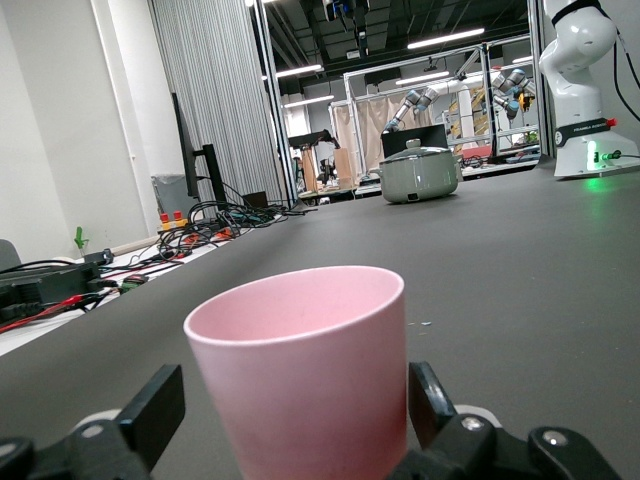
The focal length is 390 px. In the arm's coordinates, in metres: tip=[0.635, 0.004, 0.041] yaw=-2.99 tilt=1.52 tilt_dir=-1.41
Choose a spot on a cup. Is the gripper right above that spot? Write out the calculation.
Cup: pixel (305, 373)
Spot straight below the gripper: (298, 390)
Error right in the picture ~ 0.012 m
Error up in the picture ~ -0.058 m (as if seen from straight overhead; perspective puts the point's pixel above the landing spot)
Picture right, in the arm's axes = (cos(yaw), sin(yaw)) = (cos(-2.99), sin(-2.99)) = (-0.989, -0.151)
Picture up, in the arm's axes = (-sin(yaw), cos(yaw)) = (0.151, -0.989)
Move = error right * picture right + error up * picture up = 0.012 * (-0.989, -0.151) + (-0.058) * (0.151, -0.989) = (-0.021, 0.056) m
Target = tip + move = (0.635, 0.004) + (-0.021, 0.056) = (0.614, 0.060) m
Length of the move = sqrt((-0.021)**2 + 0.056**2) = 0.060 m
Lined up (within 0.02 m)? 0.060 >= 0.02, so no
